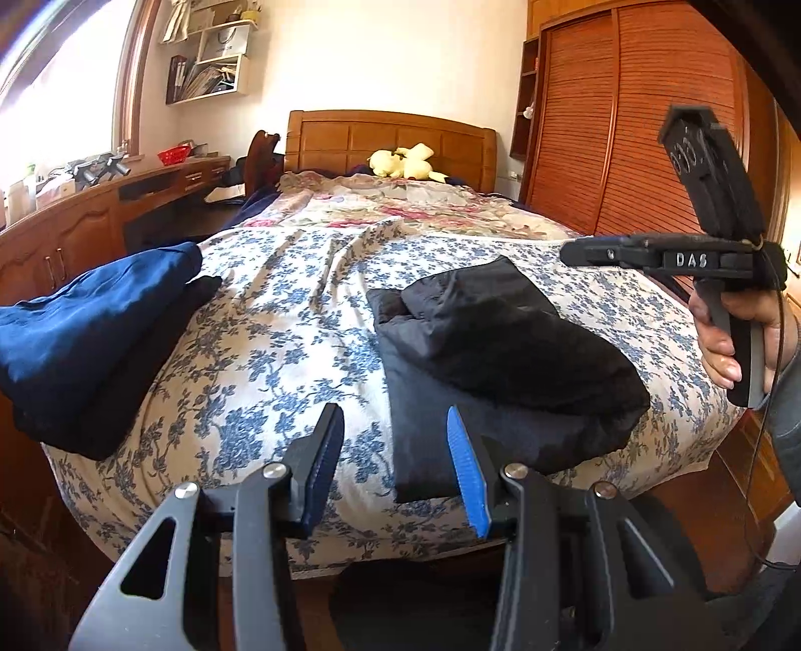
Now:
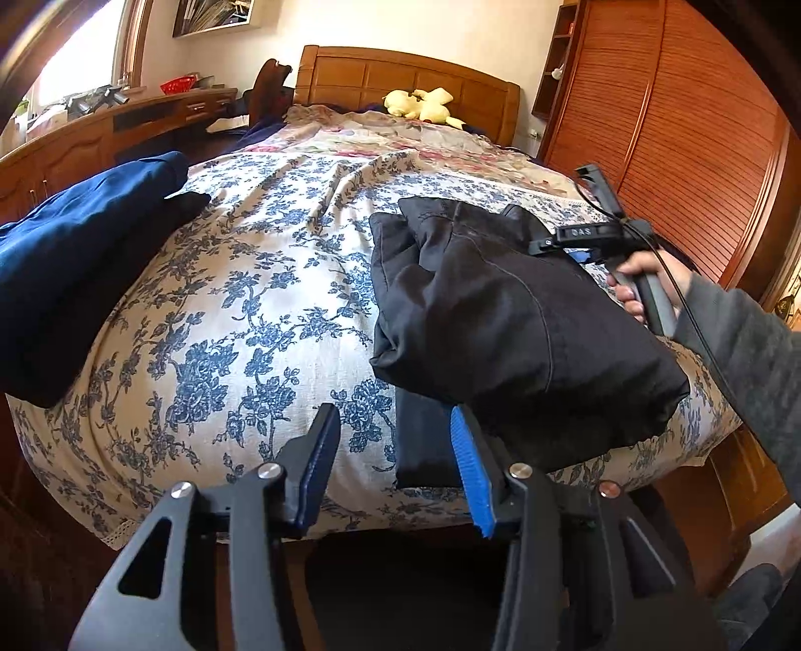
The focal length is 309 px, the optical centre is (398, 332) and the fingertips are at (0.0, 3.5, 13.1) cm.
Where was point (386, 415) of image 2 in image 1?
[381, 454]
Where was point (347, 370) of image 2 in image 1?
[350, 425]
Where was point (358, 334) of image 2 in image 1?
[357, 398]
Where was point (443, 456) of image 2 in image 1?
[436, 474]
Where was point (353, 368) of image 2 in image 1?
[355, 422]
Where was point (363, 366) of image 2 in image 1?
[362, 421]
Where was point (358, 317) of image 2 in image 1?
[357, 384]
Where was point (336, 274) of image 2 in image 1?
[337, 349]
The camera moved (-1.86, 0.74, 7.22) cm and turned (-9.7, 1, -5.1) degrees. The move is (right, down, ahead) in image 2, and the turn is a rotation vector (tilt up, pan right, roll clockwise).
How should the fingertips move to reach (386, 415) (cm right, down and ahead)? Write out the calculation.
In image 1: (381, 454)
Lens distortion: too large to triangulate
Depth by eye ~ 18.2 cm
Right of the camera = (x - centre x) * depth / focal length = (386 - 398) * 18.2 / 309 = -0.7 cm
Down from the camera = (y - centre y) * depth / focal length = (415 - 332) * 18.2 / 309 = 4.9 cm
From the fingertips = (right, down, depth) - fingertips = (-0.7, 4.9, 18.2) - (0.0, 3.5, 13.1) = (-0.7, 1.4, 5.1) cm
If I closed now, would that point be between the fingertips? no
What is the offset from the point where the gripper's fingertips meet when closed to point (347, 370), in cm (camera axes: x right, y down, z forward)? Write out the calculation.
In image 1: (350, 425)
Lens distortion: small
Corrected for the turn = (350, 425) rotated by (9.7, -1, 5.1) degrees = (341, 366)
Disparity in x = 341 - 347 = -6 px, too small to triangulate
Depth by eye ~ 19.4 cm
Right of the camera = (x - centre x) * depth / focal length = (347 - 398) * 19.4 / 309 = -3.2 cm
Down from the camera = (y - centre y) * depth / focal length = (370 - 332) * 19.4 / 309 = 2.4 cm
From the fingertips = (right, down, depth) - fingertips = (-3.2, 2.4, 19.4) - (0.0, 3.5, 13.1) = (-3.2, -1.1, 6.3) cm
If I closed now, would that point be between the fingertips? no
